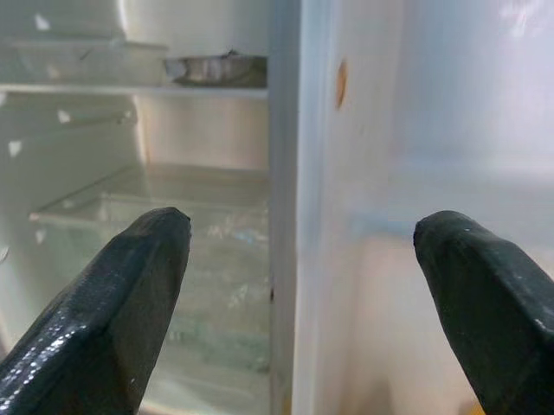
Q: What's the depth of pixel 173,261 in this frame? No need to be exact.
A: ~8 centimetres
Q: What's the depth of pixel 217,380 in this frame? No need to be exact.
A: ~49 centimetres
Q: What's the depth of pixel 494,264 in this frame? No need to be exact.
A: ~7 centimetres
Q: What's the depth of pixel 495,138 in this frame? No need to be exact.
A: ~18 centimetres
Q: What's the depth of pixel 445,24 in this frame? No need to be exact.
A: ~17 centimetres
